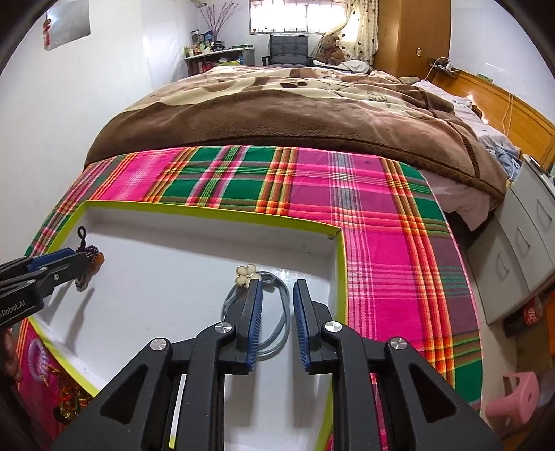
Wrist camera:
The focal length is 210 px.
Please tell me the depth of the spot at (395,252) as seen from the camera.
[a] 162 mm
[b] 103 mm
[a] 162 mm
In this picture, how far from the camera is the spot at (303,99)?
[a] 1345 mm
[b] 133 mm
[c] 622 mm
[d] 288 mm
[c] 622 mm
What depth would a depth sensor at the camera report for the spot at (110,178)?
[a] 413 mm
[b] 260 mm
[b] 260 mm
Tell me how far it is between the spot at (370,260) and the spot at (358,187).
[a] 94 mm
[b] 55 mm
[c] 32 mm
[a] 94 mm
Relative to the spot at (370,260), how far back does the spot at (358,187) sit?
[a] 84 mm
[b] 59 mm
[b] 59 mm
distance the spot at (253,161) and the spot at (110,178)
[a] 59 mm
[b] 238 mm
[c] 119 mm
[b] 238 mm
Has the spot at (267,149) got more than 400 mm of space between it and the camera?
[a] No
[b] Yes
[a] No
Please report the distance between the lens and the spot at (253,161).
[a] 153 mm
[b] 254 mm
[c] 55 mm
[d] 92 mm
[b] 254 mm
